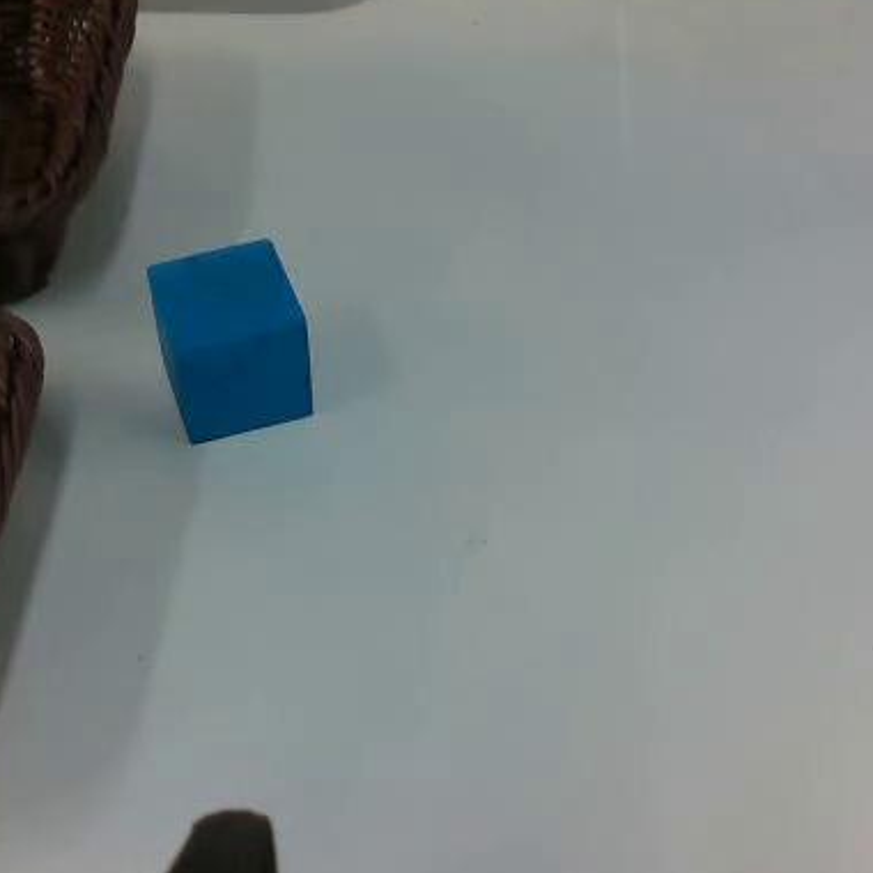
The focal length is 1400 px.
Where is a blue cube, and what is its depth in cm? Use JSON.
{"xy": [230, 318], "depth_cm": 49.5}
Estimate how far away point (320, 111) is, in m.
0.657
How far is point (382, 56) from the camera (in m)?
0.685
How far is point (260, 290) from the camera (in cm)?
50.4
